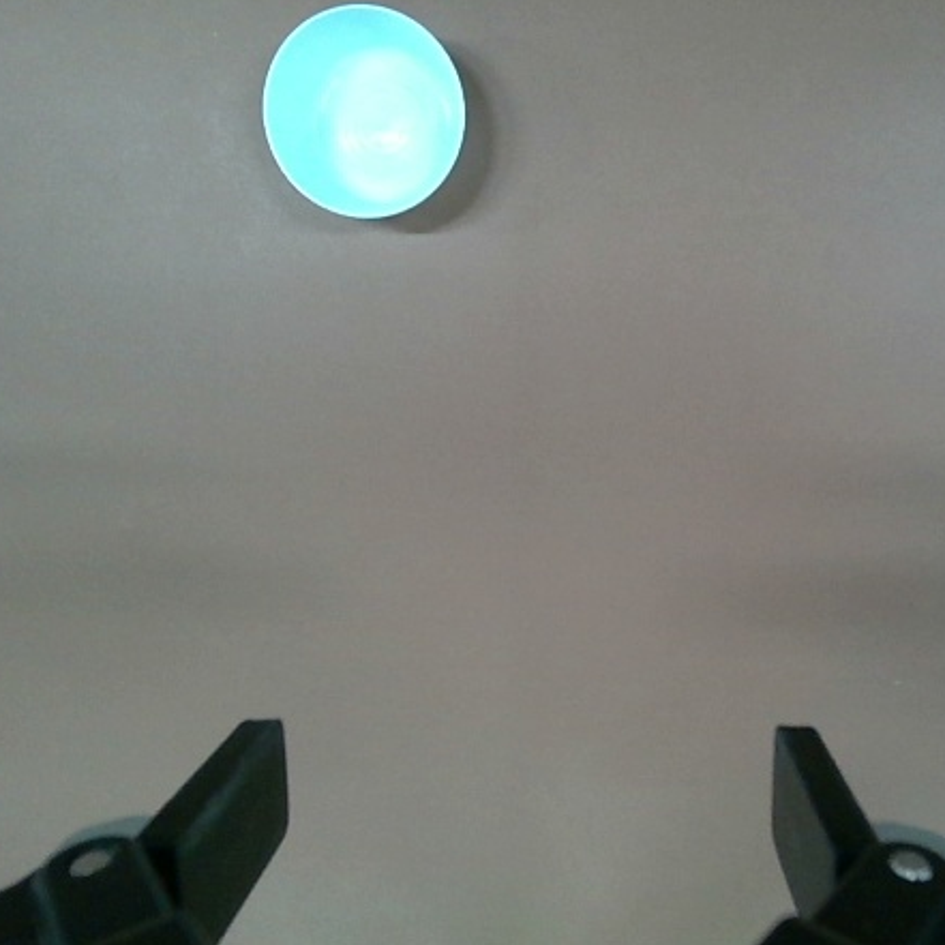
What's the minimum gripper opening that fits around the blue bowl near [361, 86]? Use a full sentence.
The blue bowl near [361, 86] measures 11.8 cm across.
